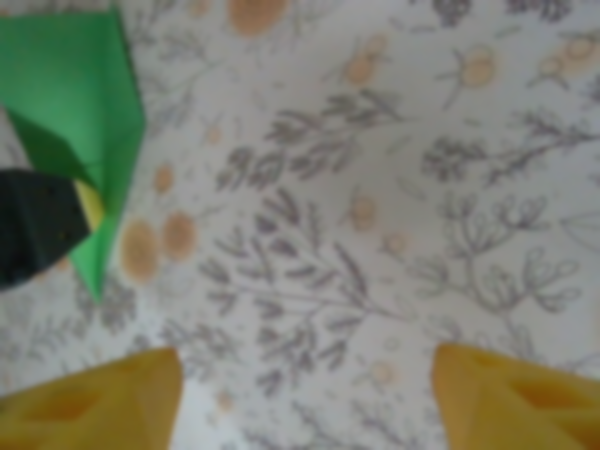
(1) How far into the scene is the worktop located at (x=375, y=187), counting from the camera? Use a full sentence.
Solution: Along the camera's viewing axis, the worktop located at (x=375, y=187) is 15.4 centimetres out.
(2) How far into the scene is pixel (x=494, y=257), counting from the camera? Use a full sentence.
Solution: Along the camera's viewing axis, pixel (x=494, y=257) is 13.1 centimetres out.
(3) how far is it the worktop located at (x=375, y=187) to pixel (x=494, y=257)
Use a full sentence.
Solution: Pixel (x=494, y=257) lies at a distance from the worktop located at (x=375, y=187) of about 5.3 centimetres.
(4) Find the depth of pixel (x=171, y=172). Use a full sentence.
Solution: The camera is separated from pixel (x=171, y=172) by 22.4 centimetres.
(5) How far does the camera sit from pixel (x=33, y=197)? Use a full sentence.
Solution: Relative to the camera, pixel (x=33, y=197) sits at a depth of 20.1 centimetres.
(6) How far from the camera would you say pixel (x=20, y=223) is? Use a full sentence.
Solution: The camera sees pixel (x=20, y=223) at a depth of 19.7 centimetres.
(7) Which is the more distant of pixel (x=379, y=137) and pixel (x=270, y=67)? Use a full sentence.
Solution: Depth comparison of pixel (x=379, y=137) and pixel (x=270, y=67): the farther is pixel (x=270, y=67).
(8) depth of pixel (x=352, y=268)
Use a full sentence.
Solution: The depth of pixel (x=352, y=268) is 16.0 centimetres.
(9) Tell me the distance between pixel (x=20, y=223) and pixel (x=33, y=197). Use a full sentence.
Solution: Measured point to point, pixel (x=20, y=223) and pixel (x=33, y=197) are 1.6 centimetres apart.
